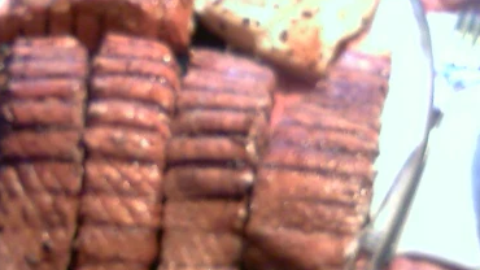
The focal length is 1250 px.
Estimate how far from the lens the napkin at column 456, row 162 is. 59.6 centimeters.
